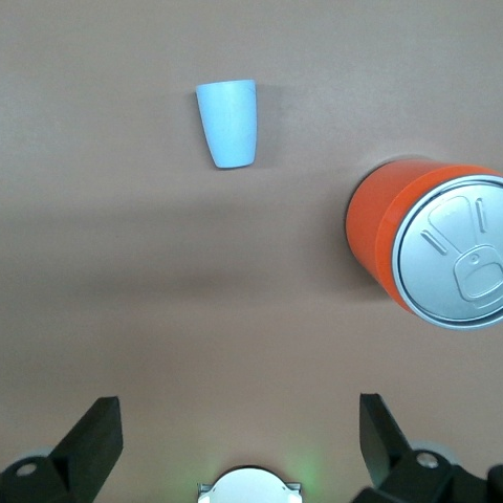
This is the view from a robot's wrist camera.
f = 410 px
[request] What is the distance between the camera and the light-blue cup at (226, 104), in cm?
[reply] about 50.7 cm
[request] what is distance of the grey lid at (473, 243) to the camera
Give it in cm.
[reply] about 40.9 cm
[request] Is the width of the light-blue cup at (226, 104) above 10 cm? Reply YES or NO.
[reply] NO
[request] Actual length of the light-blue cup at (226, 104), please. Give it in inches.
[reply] about 4.3 in
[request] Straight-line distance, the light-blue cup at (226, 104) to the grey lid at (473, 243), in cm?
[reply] about 32.9 cm
